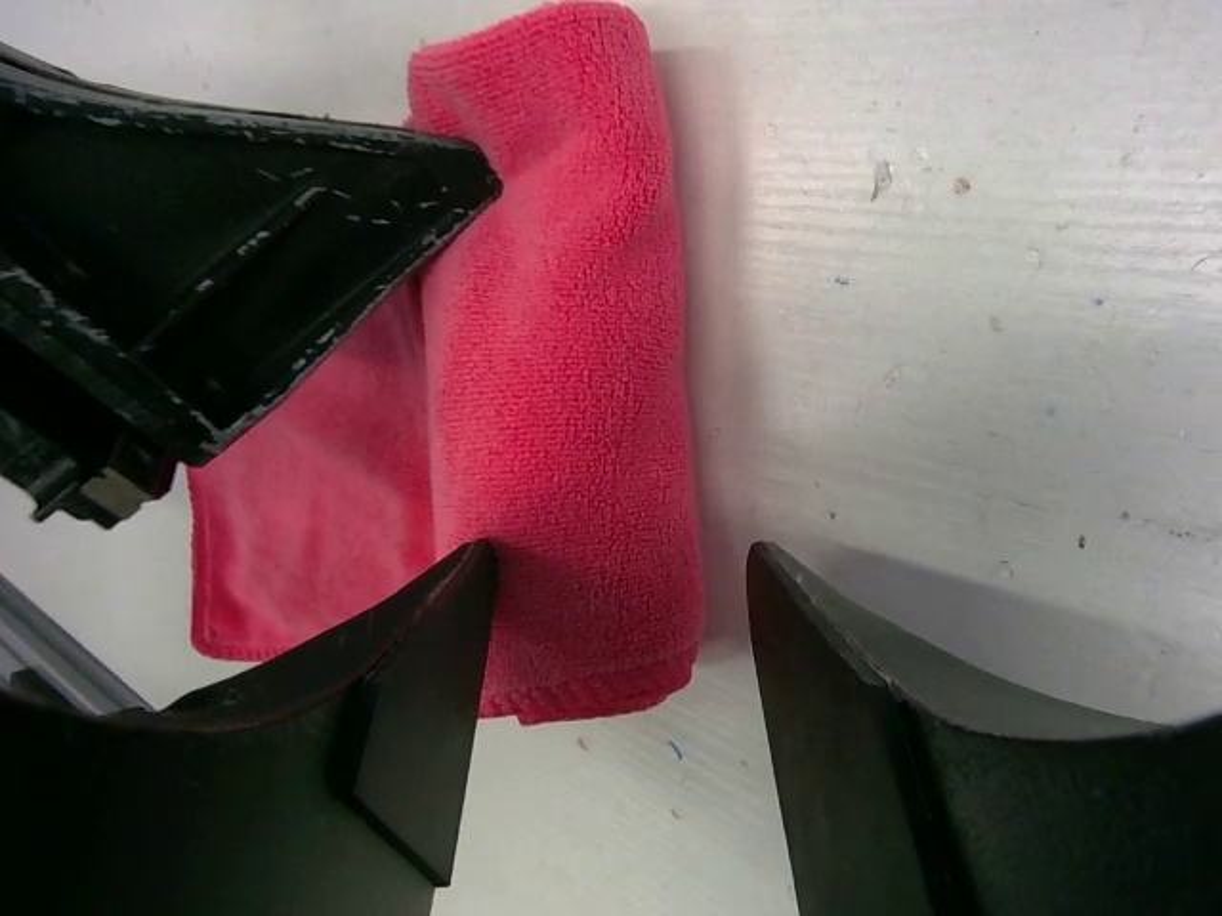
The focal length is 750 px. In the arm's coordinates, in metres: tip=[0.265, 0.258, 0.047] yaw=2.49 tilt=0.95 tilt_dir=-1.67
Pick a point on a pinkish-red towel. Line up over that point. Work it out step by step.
Pinkish-red towel: pixel (503, 405)
Going straight down, the gripper lands at: (637, 554)
Gap right in the picture ≈ -0.023 m
Gap up in the picture ≈ 0.030 m
Picture right, in the arm's axes = (cos(yaw), sin(yaw)) = (cos(2.49), sin(2.49)) = (-0.795, 0.606)
Picture up, in the arm's axes = (-sin(yaw), cos(yaw)) = (-0.606, -0.795)
Move = gap right × picture right + gap up × picture up = -0.023 × (-0.795, 0.606) + 0.030 × (-0.606, -0.795) = (0.000, -0.038) m
Target = tip + move = (0.265, 0.258) + (0.000, -0.038) = (0.265, 0.220) m
Length of the move = √(0.000² + (-0.038)²) = 0.038 m
Already lined up (within 0.02 m)? 0.038 ≥ 0.02, so no
